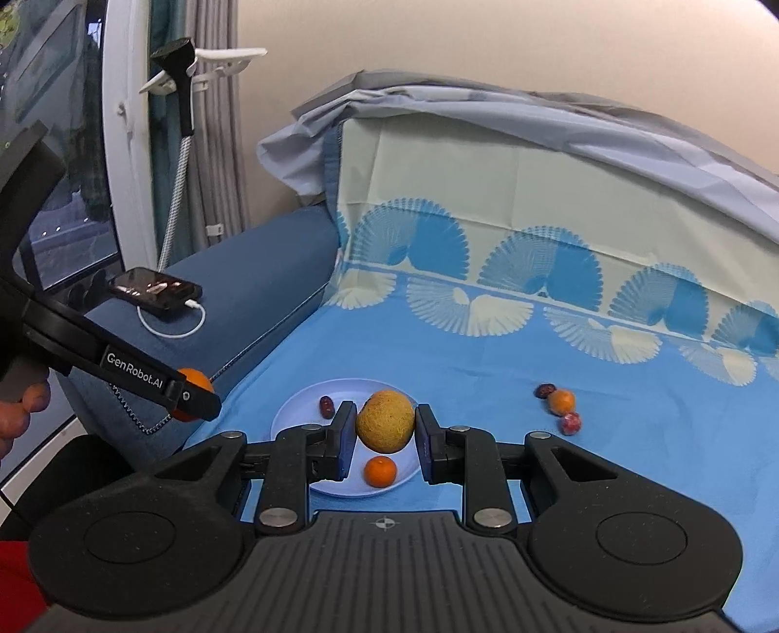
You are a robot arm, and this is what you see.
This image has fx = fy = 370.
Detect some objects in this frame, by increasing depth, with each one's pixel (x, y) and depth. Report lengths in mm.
1. black smartphone: [163, 295], 416 mm
2. red fruit: [571, 423], 431 mm
3. dark red date: [326, 404], 471 mm
4. white plate: [302, 408], 474 mm
5. red fruit: [543, 391], 505 mm
6. white cable: [179, 180], 737 mm
7. gray curtain: [216, 189], 956 mm

